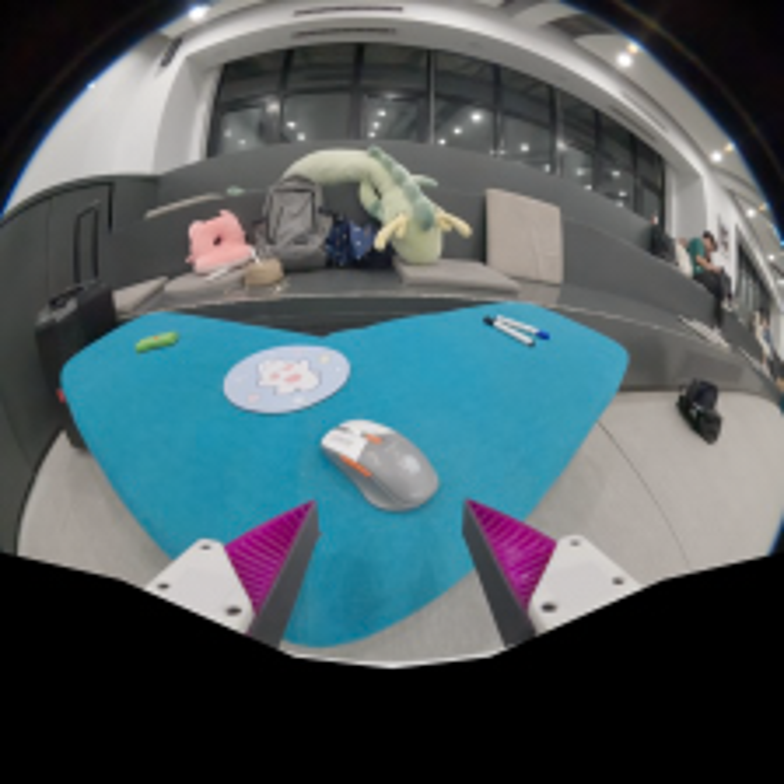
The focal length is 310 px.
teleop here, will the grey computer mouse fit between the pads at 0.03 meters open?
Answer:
No
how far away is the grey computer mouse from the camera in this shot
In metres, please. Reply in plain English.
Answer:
Depth: 0.262 meters.
